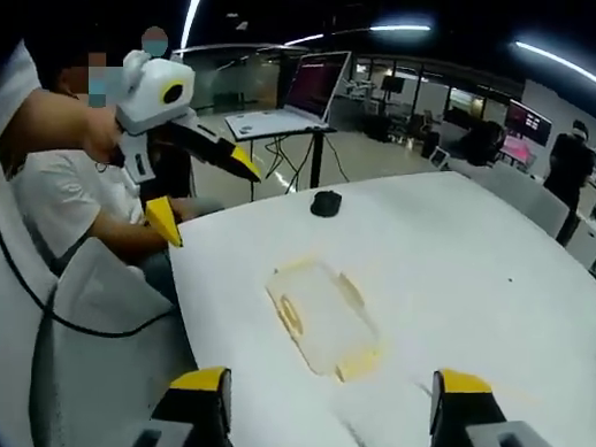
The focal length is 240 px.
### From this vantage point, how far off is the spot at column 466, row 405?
53 mm

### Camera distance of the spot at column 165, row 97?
185 mm

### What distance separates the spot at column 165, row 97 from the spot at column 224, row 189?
2069 mm

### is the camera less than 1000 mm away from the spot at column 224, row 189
no

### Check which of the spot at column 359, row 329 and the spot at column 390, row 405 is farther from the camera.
the spot at column 359, row 329

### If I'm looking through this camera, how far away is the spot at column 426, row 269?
397 mm

